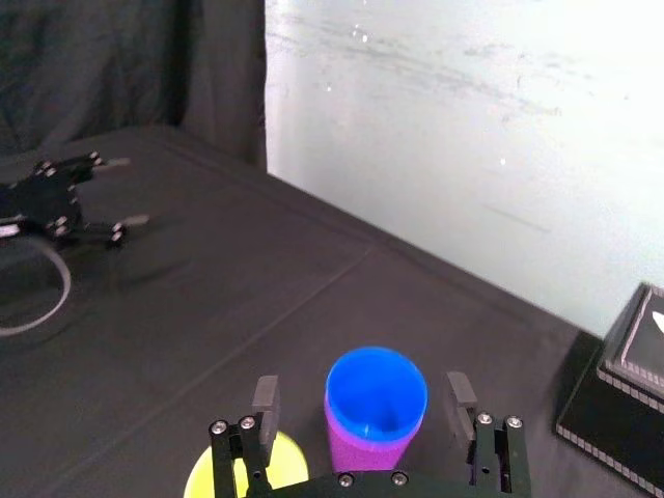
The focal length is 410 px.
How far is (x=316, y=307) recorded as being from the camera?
44.5cm

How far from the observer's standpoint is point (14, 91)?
26.25 inches

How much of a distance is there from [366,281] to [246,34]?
0.610m

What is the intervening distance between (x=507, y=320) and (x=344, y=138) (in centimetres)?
58.7

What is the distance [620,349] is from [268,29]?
3.055 ft

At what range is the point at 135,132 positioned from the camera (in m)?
0.797

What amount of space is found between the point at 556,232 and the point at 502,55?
29.6 centimetres

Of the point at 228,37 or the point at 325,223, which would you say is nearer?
the point at 325,223

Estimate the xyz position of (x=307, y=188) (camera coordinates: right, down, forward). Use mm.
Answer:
(-74, -173, 1054)

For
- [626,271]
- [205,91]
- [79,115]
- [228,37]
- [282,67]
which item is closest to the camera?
[626,271]

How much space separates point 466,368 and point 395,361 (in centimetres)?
14.2

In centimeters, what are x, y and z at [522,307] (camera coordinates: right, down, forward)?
(21.1, 5.9, 46.2)

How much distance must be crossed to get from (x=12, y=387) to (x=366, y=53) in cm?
74.1

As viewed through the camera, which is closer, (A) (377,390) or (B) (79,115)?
(A) (377,390)

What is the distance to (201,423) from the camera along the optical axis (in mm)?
329

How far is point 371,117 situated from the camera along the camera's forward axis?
0.830 m

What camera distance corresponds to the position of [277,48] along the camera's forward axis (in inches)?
36.51

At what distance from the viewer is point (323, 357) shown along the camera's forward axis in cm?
39.1

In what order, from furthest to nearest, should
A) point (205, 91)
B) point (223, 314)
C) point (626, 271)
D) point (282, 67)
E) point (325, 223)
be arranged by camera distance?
1. point (282, 67)
2. point (205, 91)
3. point (626, 271)
4. point (325, 223)
5. point (223, 314)

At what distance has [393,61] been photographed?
0.748 m

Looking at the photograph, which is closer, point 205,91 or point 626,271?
point 626,271

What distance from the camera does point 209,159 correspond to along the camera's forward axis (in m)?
0.721

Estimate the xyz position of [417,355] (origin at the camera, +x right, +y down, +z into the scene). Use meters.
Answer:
(0.080, 0.098, 0.400)
